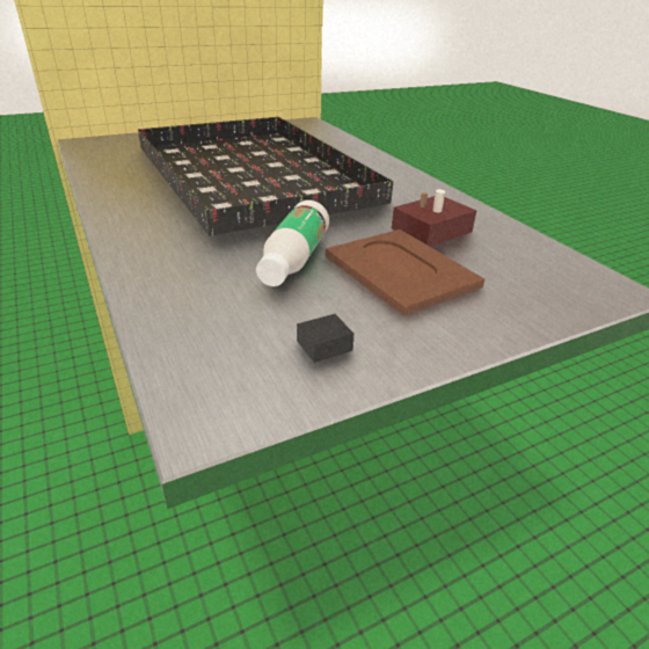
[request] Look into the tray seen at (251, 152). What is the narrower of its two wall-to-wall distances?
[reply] Approx. 0.260 meters.
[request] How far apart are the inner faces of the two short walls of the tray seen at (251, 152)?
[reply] Approx. 0.388 meters.
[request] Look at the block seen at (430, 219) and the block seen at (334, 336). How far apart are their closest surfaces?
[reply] Approx. 0.208 meters.
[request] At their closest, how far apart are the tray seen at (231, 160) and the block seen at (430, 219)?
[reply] Approx. 0.064 meters.
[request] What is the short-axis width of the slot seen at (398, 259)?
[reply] Approx. 0.049 meters.
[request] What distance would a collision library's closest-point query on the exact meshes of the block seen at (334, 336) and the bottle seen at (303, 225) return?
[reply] Approx. 0.074 meters.
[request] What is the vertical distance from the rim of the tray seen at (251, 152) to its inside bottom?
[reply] Approx. 0.031 meters.
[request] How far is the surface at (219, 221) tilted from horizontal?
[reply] Approx. 90 deg.
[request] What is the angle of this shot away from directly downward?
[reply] Approx. 55 deg.
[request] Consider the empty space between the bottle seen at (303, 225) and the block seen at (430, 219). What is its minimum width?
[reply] Approx. 0.088 meters.
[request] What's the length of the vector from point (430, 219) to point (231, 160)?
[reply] Approx. 0.402 meters.
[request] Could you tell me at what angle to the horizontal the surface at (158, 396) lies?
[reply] Approx. 0 deg.
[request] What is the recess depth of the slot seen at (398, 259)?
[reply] Approx. 0.004 meters.
